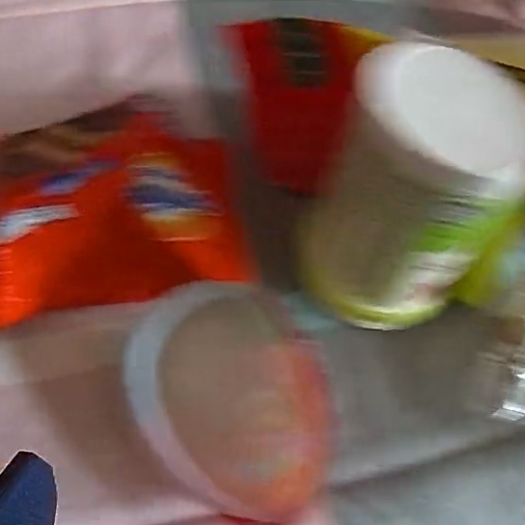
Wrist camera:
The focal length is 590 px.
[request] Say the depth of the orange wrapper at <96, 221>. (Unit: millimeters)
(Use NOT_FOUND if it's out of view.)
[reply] 169
